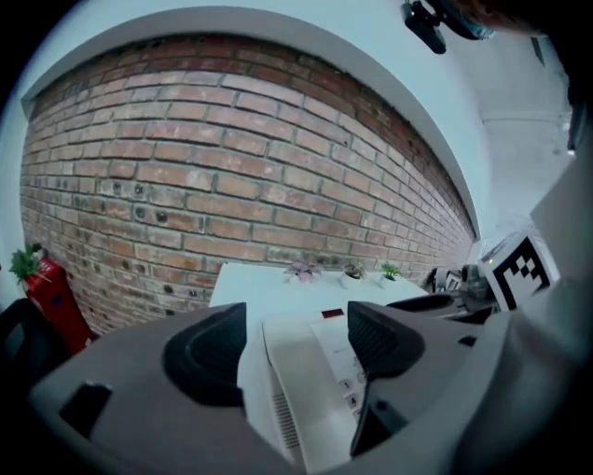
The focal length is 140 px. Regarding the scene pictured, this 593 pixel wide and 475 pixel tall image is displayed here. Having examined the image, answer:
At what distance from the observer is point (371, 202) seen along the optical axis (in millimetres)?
466

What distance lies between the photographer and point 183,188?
286 mm

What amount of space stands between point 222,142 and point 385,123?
0.567m

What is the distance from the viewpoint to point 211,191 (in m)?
0.311

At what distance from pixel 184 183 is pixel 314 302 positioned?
16.96 inches

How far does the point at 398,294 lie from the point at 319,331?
0.424 m

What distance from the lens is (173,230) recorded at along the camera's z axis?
305 millimetres

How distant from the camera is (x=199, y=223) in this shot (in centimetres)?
32.3

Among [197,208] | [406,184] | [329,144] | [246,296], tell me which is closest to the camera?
[246,296]

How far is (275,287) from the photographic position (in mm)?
327

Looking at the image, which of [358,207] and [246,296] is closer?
[246,296]

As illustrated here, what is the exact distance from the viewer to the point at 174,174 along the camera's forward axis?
0.883ft

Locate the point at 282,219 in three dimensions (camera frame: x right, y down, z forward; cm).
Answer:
(-4.0, -4.9, 38.8)

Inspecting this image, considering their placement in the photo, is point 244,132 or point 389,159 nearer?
point 244,132

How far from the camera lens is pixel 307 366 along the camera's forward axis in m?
0.113

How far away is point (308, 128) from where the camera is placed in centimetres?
33.2

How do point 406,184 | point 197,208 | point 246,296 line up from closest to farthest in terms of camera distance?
point 246,296
point 197,208
point 406,184

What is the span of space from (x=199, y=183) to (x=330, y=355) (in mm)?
420

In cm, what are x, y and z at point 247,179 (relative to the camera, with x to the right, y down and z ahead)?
(-12.4, -14.6, 33.0)

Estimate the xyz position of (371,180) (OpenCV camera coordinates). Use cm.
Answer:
(26.5, -20.1, 44.1)

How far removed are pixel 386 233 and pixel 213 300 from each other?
25.03 inches

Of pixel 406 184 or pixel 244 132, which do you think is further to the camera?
pixel 406 184

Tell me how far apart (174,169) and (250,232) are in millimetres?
260
